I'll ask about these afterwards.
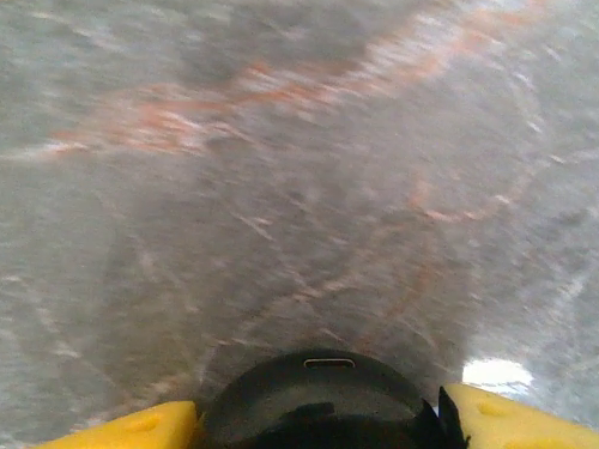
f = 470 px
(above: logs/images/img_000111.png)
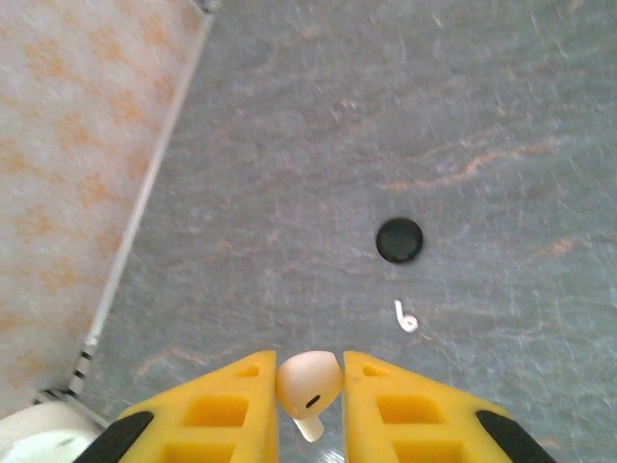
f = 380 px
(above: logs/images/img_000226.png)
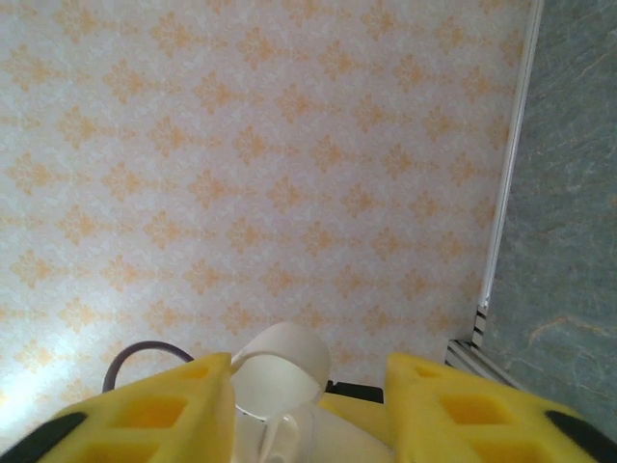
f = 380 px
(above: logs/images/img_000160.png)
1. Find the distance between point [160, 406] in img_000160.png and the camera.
roughly 71 mm
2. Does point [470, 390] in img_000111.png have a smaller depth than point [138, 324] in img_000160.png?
yes
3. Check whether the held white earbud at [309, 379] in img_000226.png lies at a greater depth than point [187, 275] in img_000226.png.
no
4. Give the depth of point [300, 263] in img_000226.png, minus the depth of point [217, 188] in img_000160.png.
-140 mm
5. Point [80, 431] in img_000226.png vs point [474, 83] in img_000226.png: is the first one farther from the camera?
no
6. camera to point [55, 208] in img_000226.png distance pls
roughly 552 mm
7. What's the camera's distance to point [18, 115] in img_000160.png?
roughly 519 mm
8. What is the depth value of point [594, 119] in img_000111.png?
roughly 82 mm
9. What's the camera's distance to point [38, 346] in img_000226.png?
roughly 571 mm
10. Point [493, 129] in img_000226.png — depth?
roughly 393 mm
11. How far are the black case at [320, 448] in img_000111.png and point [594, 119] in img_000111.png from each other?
roughly 73 mm
